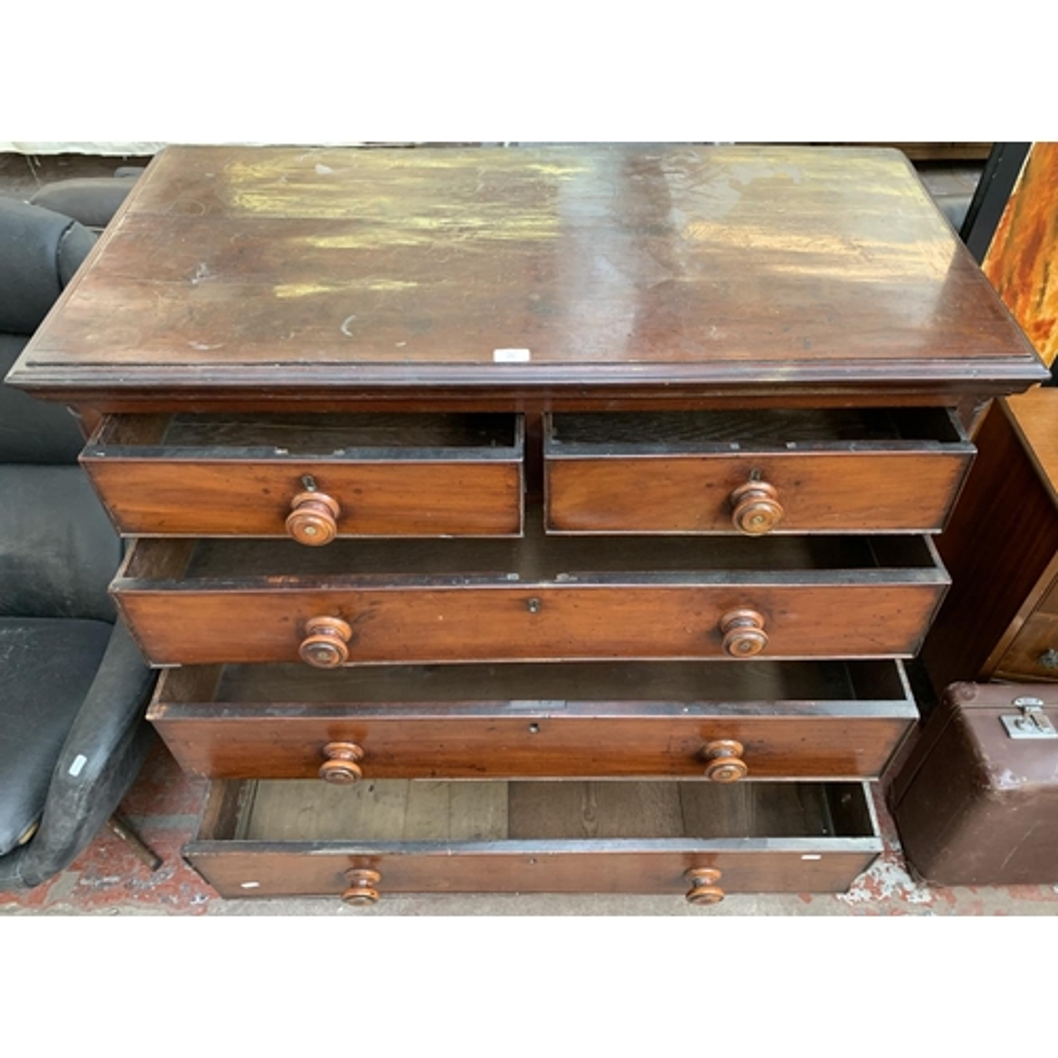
Not the length, the width: how wide is the mahogany chest of drawers at (534, 502)? Measure in centimeters. Reply in plain English. Answer: It measures about 105 cm.
Looking at this picture, how long is the top drawer at (309, 477)? Measure in centimeters. Reply in plain English. Answer: Roughly 50 cm.
Give me the depth of the top drawer at (309, 477). Measure in centimeters. Reply in plain English. Answer: It's about 149 cm away.
